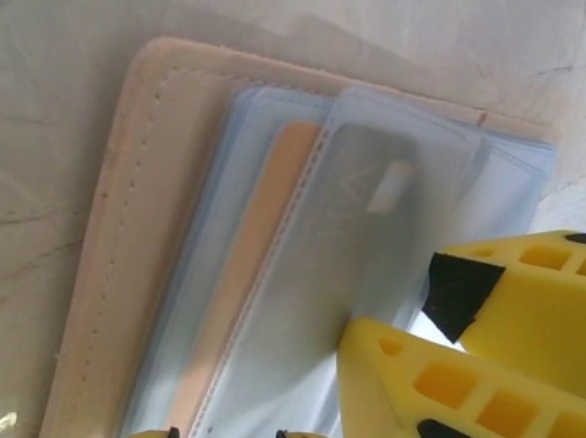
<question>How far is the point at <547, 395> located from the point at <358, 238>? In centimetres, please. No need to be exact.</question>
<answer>About 4 cm.</answer>
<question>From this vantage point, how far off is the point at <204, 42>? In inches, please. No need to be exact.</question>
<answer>About 3 in.</answer>
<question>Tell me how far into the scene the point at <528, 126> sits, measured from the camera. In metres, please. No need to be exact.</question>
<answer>About 0.17 m.</answer>
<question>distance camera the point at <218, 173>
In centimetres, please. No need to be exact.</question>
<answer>About 8 cm.</answer>
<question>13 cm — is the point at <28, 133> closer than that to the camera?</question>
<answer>Yes.</answer>
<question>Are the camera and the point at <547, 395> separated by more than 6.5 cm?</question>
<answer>Yes.</answer>
